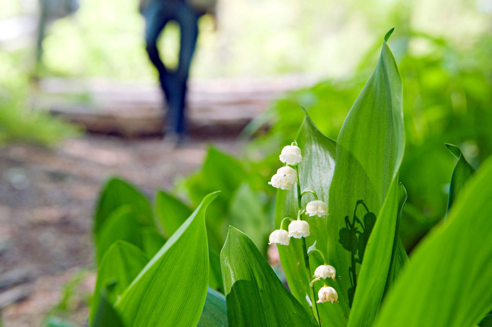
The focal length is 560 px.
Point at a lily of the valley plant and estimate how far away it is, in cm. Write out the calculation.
Pixel: (303, 226)
Opposite edges: (284, 147), (318, 323)
Size in pixels = sqrt((318 - 284)**2 + (323 - 147)**2) = 179 px
Physical size ~ 7.3 cm
Distance = focal length * physical size / size in pixels = 560 * 7.3 / 179 = 22.8 cm
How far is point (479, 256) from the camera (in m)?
0.172
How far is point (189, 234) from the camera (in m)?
0.217
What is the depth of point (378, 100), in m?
0.221
